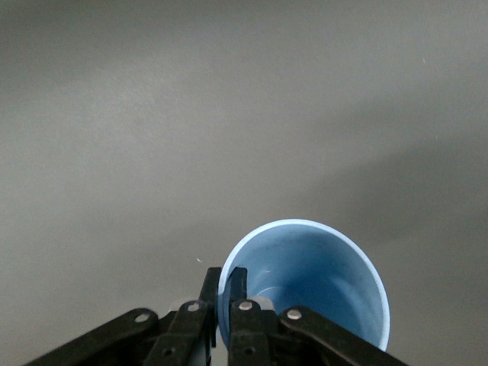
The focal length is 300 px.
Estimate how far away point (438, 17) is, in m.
0.31
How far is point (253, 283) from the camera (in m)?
0.21
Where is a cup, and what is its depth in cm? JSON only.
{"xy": [300, 262], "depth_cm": 19.9}
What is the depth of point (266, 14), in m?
0.32
